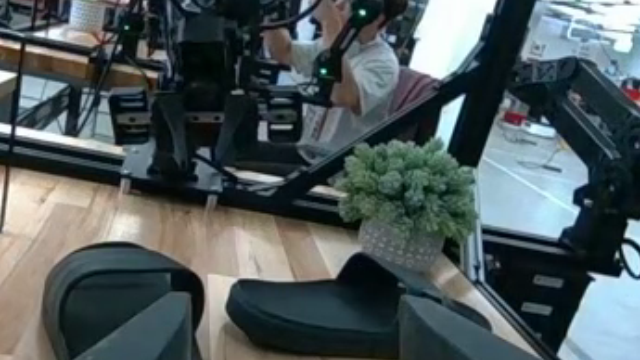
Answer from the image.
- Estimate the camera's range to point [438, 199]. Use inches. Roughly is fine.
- About 26 in.
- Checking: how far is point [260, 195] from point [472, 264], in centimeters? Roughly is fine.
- 27 cm or so.
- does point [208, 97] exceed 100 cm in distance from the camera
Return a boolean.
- False
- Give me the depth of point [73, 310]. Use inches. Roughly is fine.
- About 14 in from the camera.
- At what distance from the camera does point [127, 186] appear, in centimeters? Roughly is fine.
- 72 cm, roughly.
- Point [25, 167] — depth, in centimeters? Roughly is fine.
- I'd estimate 70 cm.
